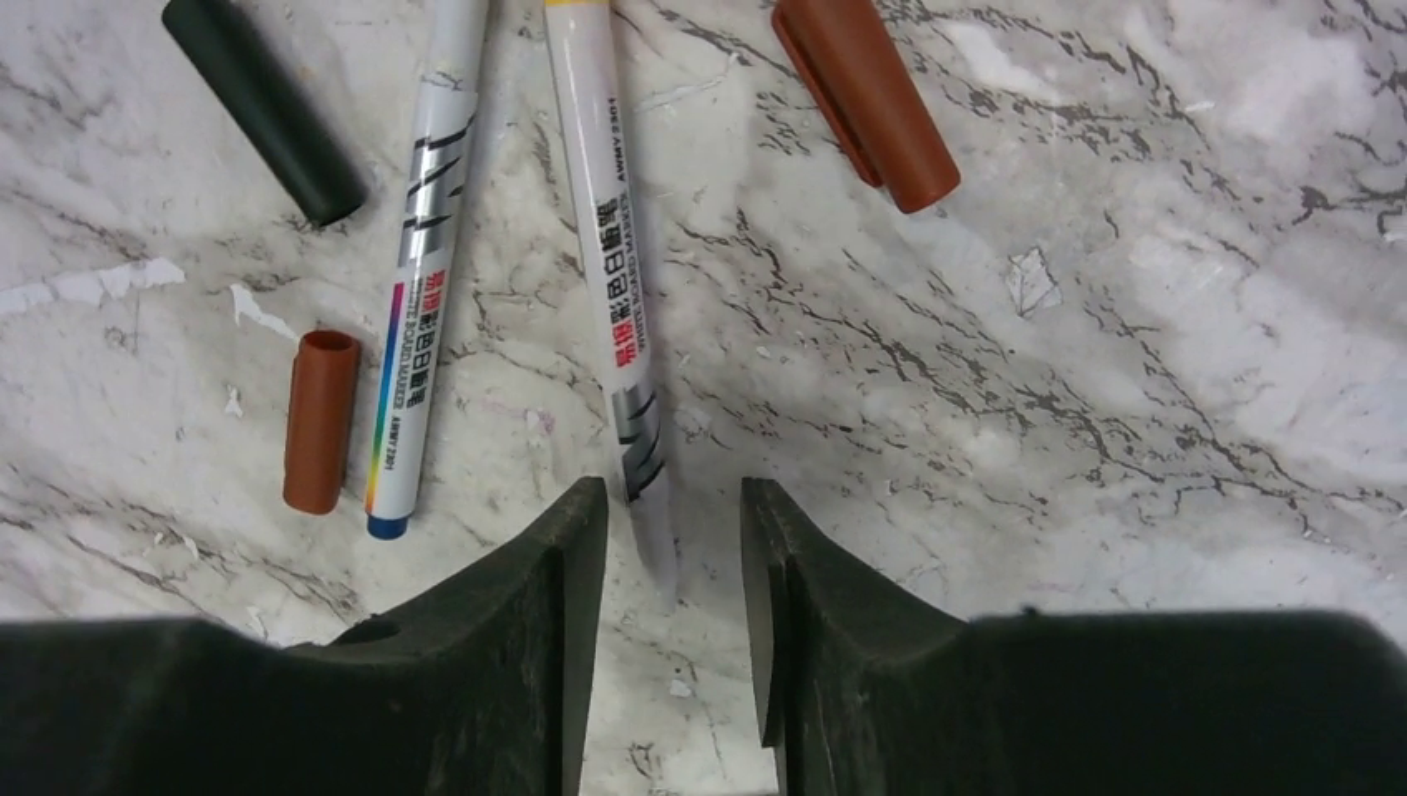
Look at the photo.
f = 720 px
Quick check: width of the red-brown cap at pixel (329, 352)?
0.5 in
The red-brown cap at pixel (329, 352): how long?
1.6 in
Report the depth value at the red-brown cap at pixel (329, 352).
5.8 in
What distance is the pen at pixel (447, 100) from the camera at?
4.8 in
